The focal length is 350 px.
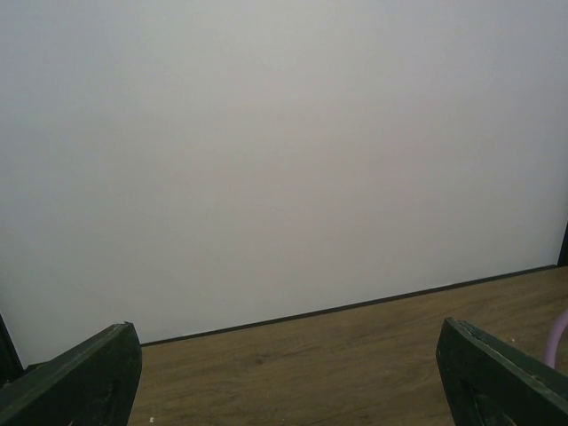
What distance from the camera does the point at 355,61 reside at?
1.898 ft

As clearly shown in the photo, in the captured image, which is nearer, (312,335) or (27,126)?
(27,126)

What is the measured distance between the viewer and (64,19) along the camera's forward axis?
474 millimetres

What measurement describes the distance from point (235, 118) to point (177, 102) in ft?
0.31

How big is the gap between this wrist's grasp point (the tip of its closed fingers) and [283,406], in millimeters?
461

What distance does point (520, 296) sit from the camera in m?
0.69

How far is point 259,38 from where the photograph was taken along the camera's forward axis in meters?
0.54

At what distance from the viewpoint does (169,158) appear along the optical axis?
0.56 m

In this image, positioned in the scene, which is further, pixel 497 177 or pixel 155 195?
pixel 497 177

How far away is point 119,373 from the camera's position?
8.4 centimetres

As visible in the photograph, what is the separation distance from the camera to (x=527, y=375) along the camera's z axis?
6.2 centimetres

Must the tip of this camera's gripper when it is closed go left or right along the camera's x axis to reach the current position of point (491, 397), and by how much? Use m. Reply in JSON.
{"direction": "right", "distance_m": 0.042}

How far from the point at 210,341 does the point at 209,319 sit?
0.05 meters

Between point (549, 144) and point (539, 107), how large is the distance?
88 millimetres

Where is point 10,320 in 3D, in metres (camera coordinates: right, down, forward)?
(-0.479, 0.181, 0.594)

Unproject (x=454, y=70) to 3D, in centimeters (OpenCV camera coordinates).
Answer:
(30.2, -26.3, 62.2)

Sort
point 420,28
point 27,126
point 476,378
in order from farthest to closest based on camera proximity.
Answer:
point 420,28
point 27,126
point 476,378

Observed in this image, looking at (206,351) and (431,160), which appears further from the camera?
(431,160)

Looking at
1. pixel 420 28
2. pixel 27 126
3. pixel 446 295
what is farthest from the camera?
pixel 446 295

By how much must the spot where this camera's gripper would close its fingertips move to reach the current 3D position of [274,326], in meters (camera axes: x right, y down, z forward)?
(-0.025, 0.175, 0.568)

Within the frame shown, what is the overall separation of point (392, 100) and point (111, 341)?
62.6cm

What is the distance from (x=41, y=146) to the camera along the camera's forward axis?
51.8cm

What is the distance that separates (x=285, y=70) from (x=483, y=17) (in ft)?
1.20

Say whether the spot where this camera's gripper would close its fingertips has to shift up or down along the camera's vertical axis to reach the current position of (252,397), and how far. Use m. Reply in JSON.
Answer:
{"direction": "down", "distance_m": 0.233}

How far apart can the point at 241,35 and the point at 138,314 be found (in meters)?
0.52

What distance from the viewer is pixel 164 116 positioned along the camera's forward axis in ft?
1.78

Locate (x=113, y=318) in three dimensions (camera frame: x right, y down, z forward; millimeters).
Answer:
(-320, 187, 633)
